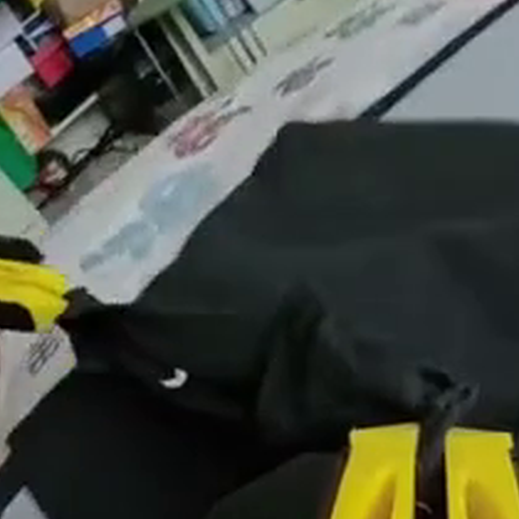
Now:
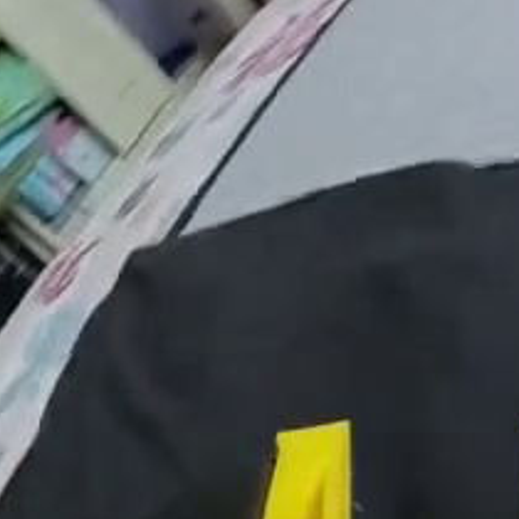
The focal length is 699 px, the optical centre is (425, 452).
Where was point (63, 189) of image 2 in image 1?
[228, 10]
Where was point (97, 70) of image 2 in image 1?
out of view
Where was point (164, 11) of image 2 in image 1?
out of view
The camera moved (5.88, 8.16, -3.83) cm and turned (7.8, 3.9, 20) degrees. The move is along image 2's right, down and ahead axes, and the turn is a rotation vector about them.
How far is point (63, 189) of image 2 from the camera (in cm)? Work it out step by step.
Same point in image 1: (228, 10)
Lens distortion: too large to triangulate
Depth ≈ 271.3 cm
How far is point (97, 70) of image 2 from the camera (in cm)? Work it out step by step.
Same point in image 1: out of view, so can't triangulate
Depth ≈ 269.4 cm
